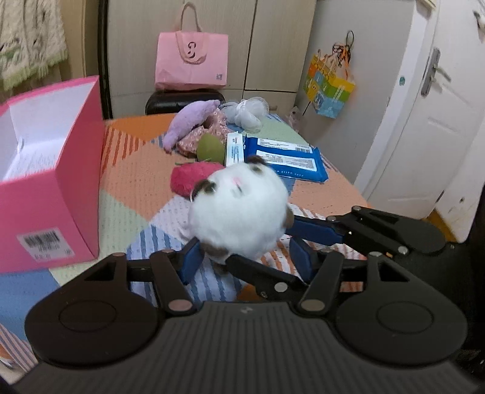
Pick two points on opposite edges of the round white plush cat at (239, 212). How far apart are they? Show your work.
Physical size ≈ 6.4 cm
Opposite edges: (214, 172), (265, 252)
Size in pixels = √((265 - 214)² + (252 - 172)²) = 95 px
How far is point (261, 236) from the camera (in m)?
0.141
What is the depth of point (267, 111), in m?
0.407
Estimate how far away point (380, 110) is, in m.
0.697
